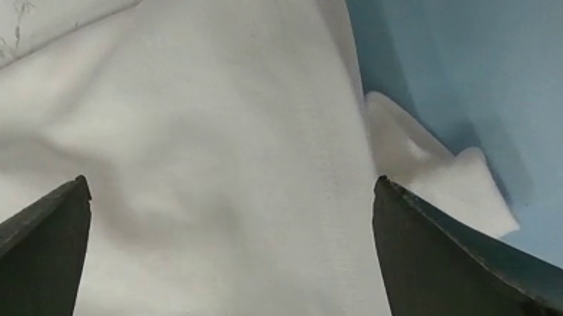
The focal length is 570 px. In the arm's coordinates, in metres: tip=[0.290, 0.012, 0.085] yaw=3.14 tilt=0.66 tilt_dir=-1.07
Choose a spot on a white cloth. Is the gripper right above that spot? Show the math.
White cloth: at (205, 107)
Spot straight below the gripper: (282, 135)
Offset right in the picture ≈ -0.030 m
Offset up in the picture ≈ 0.006 m
Picture right, in the arm's axes = (cos(yaw), sin(yaw)) = (cos(3.14), sin(3.14)) = (-1.000, 0.002)
Picture up, in the arm's axes = (-sin(yaw), cos(yaw)) = (-0.002, -1.000)
Move = offset right × picture right + offset up × picture up = -0.030 × (-1.000, 0.002) + 0.006 × (-0.002, -1.000) = (0.030, -0.006) m
Target = tip + move = (0.290, 0.012) + (0.030, -0.006) = (0.320, 0.006) m
Length of the move = √(0.030² + (-0.006)²) = 0.031 m
Lined up (within 0.02 m)? 0.031 ≥ 0.02, so no
